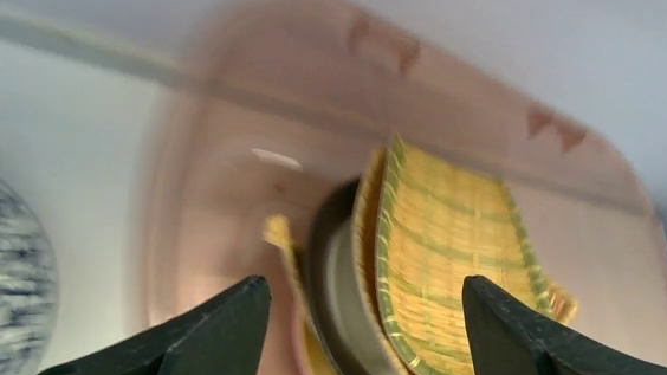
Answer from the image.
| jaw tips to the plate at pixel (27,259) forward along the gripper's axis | 8.7 cm. |
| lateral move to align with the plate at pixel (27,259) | Left: 21.6 cm. |
